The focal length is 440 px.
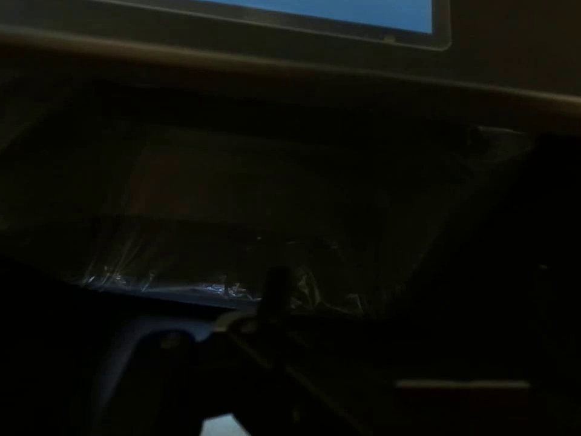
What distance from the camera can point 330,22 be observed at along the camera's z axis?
0.533 ft

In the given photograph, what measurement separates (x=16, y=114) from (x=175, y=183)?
0.652 ft

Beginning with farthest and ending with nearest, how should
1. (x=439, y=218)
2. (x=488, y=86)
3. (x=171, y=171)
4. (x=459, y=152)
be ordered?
(x=171, y=171), (x=439, y=218), (x=459, y=152), (x=488, y=86)

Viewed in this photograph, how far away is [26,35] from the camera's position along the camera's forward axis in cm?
15.8

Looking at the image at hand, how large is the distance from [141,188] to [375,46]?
1.393 feet

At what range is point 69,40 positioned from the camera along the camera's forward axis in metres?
0.157

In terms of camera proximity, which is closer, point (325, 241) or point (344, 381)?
point (344, 381)

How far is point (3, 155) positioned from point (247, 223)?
248 mm

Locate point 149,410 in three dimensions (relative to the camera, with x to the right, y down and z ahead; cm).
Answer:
(-2.7, 3.7, 8.7)

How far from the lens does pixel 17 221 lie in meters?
0.401

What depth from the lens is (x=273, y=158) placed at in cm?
51.2

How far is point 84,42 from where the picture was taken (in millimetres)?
157

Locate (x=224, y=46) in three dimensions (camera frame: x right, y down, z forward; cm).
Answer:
(-2.2, -5.9, 15.7)

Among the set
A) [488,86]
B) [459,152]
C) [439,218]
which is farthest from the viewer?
[439,218]

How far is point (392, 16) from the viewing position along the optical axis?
165mm

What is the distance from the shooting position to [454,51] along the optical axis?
159 mm

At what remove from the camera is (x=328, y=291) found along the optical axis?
505mm

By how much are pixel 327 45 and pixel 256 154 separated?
1.187 ft

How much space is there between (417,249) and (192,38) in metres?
0.260

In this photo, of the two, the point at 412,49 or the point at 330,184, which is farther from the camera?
the point at 330,184

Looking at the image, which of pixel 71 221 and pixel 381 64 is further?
pixel 71 221

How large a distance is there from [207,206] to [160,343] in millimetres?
434

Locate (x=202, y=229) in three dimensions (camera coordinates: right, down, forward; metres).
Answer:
(-0.103, 0.014, 0.532)
